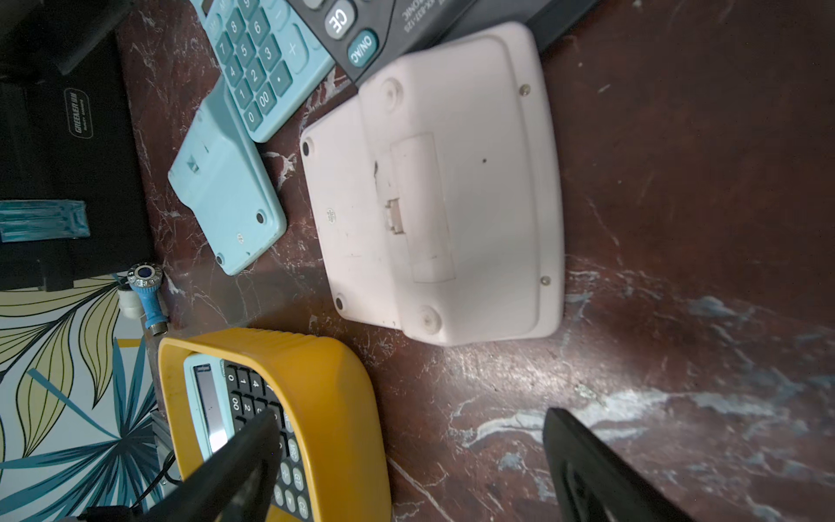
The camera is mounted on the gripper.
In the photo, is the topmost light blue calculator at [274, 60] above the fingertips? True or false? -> true
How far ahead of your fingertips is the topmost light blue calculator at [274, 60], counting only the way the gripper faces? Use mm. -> 168mm
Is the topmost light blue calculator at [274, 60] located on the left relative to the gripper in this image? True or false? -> true
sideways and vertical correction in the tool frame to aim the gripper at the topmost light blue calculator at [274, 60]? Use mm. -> 94mm to the left / 110mm up
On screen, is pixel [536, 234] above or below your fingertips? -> above
